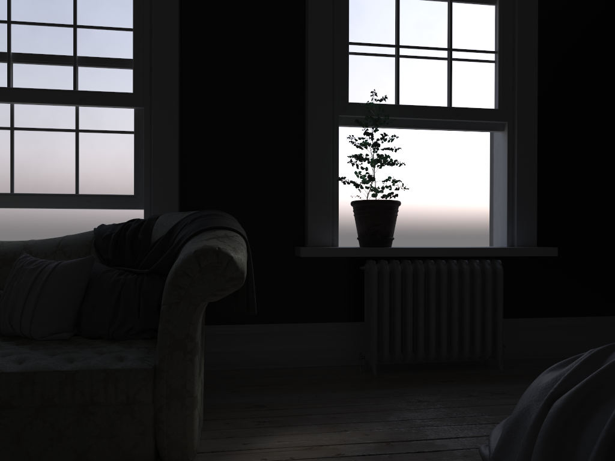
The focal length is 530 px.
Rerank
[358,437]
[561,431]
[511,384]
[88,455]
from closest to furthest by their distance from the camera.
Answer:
1. [561,431]
2. [88,455]
3. [358,437]
4. [511,384]

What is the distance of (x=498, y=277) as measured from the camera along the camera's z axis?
3.92m

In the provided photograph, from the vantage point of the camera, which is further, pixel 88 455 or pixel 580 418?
pixel 88 455

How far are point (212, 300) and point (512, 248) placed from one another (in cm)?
261

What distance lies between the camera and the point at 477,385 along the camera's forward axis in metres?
3.54

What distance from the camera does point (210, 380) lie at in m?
3.65

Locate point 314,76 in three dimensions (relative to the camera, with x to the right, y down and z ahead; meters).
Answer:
(0.05, -1.22, 3.93)

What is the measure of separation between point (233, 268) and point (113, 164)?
1.97 metres

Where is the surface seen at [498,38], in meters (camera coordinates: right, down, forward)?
(1.51, -1.60, 4.20)

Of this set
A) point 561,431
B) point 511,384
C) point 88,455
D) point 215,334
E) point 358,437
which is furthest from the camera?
point 215,334

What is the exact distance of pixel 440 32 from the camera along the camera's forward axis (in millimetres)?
4141

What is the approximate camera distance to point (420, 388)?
11.4 ft

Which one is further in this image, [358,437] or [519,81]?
[519,81]

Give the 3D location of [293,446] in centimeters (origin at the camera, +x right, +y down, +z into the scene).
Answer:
(-6, 96, 250)

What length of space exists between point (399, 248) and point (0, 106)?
2971 millimetres

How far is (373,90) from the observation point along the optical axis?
4060 mm

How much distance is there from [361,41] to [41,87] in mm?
2327

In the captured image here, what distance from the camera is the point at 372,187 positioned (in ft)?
13.4

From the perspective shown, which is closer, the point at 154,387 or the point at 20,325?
the point at 154,387

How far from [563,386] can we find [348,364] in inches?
98.5

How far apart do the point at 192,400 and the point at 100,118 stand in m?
2.37

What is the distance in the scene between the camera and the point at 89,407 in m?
2.25

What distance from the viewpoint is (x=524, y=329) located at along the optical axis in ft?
14.2
